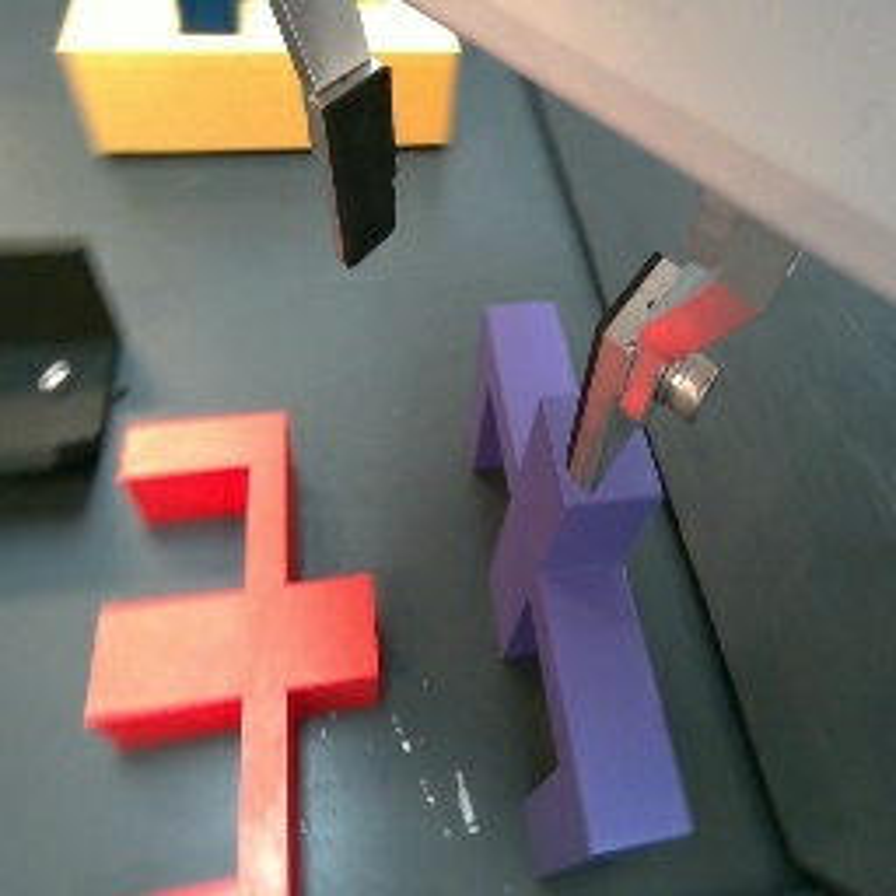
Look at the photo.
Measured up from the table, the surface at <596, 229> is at 1.5 centimeters.
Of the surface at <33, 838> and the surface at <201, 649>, the surface at <33, 838> is lower.
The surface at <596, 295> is 0.0 centimeters above the table.
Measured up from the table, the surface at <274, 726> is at 3.0 centimeters.
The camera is 23.1 centimeters above the table.
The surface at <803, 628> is 3.3 centimeters above the table.
